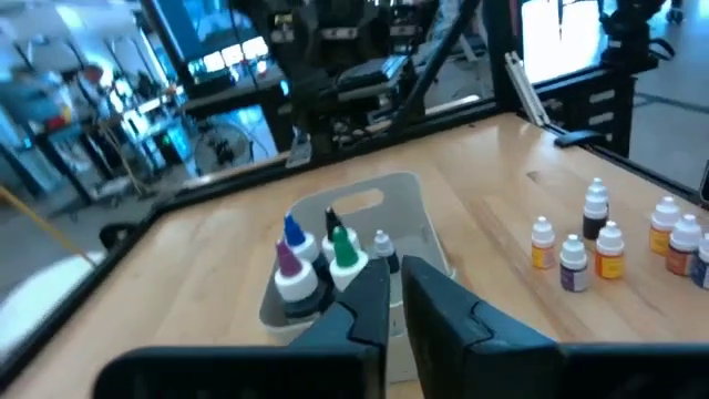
> Is the spot at pixel (79, 293) nearer the camera than the spot at pixel (41, 115), or is it the reverse?
The spot at pixel (79, 293)
> Is the spot at pixel (377, 111) nearer the camera than the spot at pixel (636, 254), or is it the reverse?
The spot at pixel (636, 254)
> Is the spot at pixel (493, 280) nearer the camera than the spot at pixel (207, 23), or is it the reverse?
The spot at pixel (493, 280)
